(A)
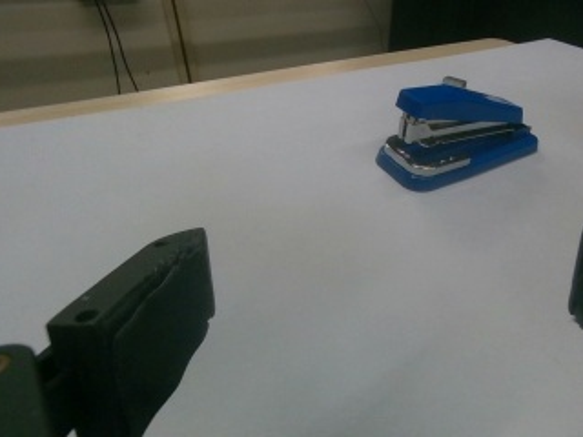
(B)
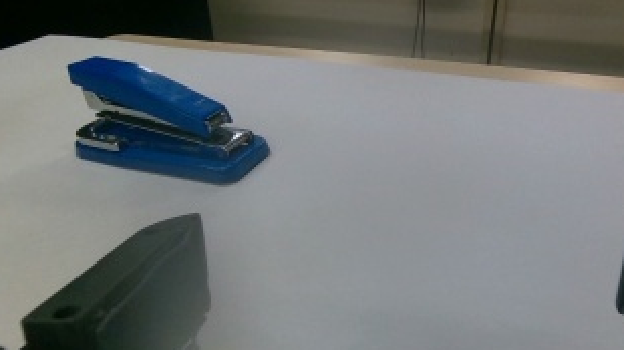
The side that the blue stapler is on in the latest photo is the left.
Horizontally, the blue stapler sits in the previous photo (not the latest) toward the right.
